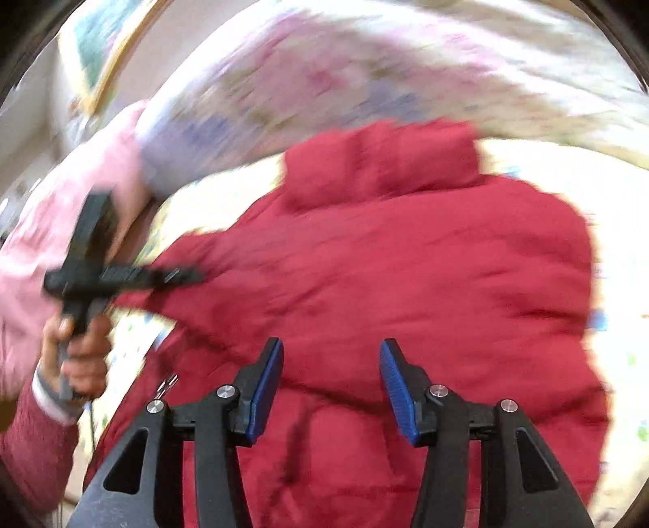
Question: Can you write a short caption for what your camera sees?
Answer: A red padded garment lies on floral bedding while someone holds a dark handheld device beside it.

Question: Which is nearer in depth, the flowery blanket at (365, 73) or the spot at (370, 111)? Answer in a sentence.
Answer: From the camera's viewpoint, the closer of the flowery blanket at (365, 73) and the spot at (370, 111) is the flowery blanket at (365, 73).

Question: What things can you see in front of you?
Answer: I can see a red padded garment, floral bedding, a pink cloth, part of a gold frame, a hand holding a dark device, and my two gripper fingers.

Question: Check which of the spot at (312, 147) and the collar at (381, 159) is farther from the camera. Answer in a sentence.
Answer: Of the spot at (312, 147) and the collar at (381, 159), the one sitting further away is the spot at (312, 147).

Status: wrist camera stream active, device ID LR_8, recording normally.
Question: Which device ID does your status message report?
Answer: The status message reports device ID LR_8.

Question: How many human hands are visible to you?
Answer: One human hand is visible.

